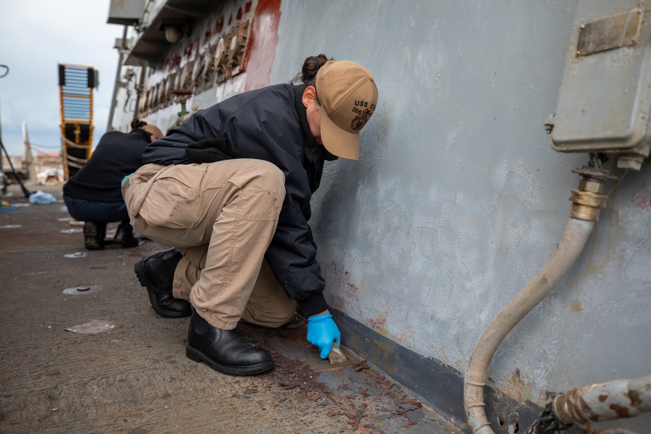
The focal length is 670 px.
Prompt: Estimate, in the real 3D scene, the distance from the tan ball cap located at (x=344, y=105) to the blue nitrile glove located at (x=323, y=333).
A. 0.18 m
B. 0.61 m
C. 0.10 m
D. 0.33 m
Response: B

Prompt: Where along the depth axis is the blue nitrile glove located at (x=323, y=333), counting from the camera?
A. 1.81 m
B. 0.51 m
C. 0.96 m
D. 0.27 m
Response: A

Prompt: depth from camera for the tan ball cap located at (x=344, y=105)
A. 1.73 m
B. 2.84 m
C. 0.64 m
D. 1.05 m
Response: A

Prompt: Depth-wise, which is further back, the spot at pixel (x=404, y=294) or the spot at pixel (x=600, y=125)?
A. the spot at pixel (x=404, y=294)
B. the spot at pixel (x=600, y=125)
Response: A

Prompt: Tell me the distance from the viewpoint to the spot at pixel (x=623, y=28).
A. 0.76 m
B. 1.18 m
C. 0.49 m
Response: B

Prompt: From the camera, how far is the spot at pixel (x=573, y=79)?
A. 1.86 m
B. 1.24 m
Response: B

